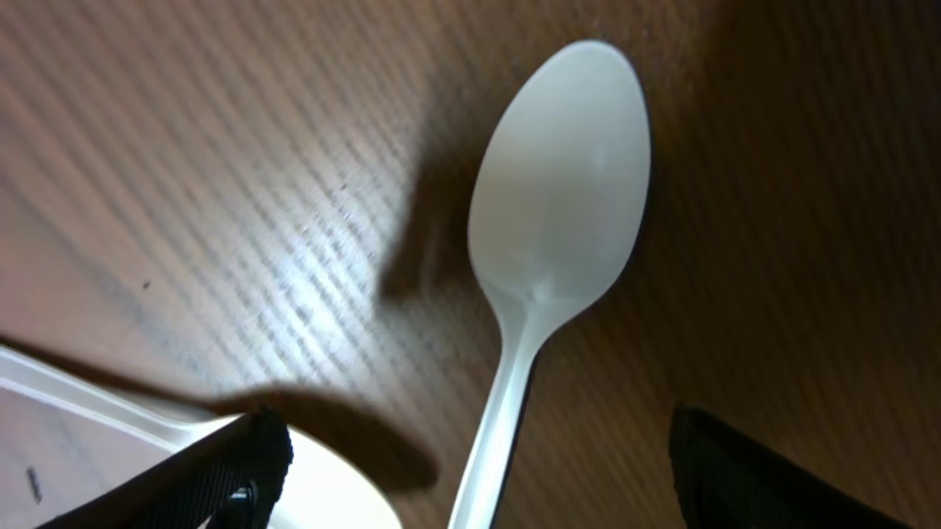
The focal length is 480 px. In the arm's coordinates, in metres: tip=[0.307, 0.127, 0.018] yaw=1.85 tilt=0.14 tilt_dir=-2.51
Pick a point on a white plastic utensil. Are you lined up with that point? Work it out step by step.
White plastic utensil: at (331, 498)
Going straight down, the gripper lands at: (476, 359)
Error right in the image ≈ -0.039 m
Error up in the image ≈ -0.041 m
Image right, in the arm's axes = (cos(yaw), sin(yaw)) = (cos(1.85), sin(1.85)) = (-0.276, 0.961)
Image up, in the arm's axes = (-sin(yaw), cos(yaw)) = (-0.961, -0.276)
Move = error right × image right + error up × image up = -0.039 × (-0.276, 0.961) + (-0.041) × (-0.961, -0.276) = (0.050, -0.026) m
New position = tip + move = (0.307, 0.127) + (0.050, -0.026) = (0.357, 0.101) m
Length of the move = √(0.050² + (-0.026)²) = 0.056 m
Lined up (within 0.02 m)? 0.056 ≥ 0.02, so no
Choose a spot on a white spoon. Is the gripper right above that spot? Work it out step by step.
White spoon: at (560, 191)
Going straight down, the gripper lands at: (476, 359)
Error right in the image ≈ 0.019 m
Error up in the image ≈ 0.044 m
Image right, in the arm's axes = (cos(yaw), sin(yaw)) = (cos(1.85), sin(1.85)) = (-0.276, 0.961)
Image up, in the arm's axes = (-sin(yaw), cos(yaw)) = (-0.961, -0.276)
Move = error right × image right + error up × image up = 0.019 × (-0.276, 0.961) + 0.044 × (-0.961, -0.276) = (-0.048, 0.006) m
New position = tip + move = (0.307, 0.127) + (-0.048, 0.006) = (0.259, 0.133) m
Length of the move = √((-0.048)² + 0.006²) = 0.048 m
Lined up (within 0.02 m)? 0.048 ≥ 0.02, so no
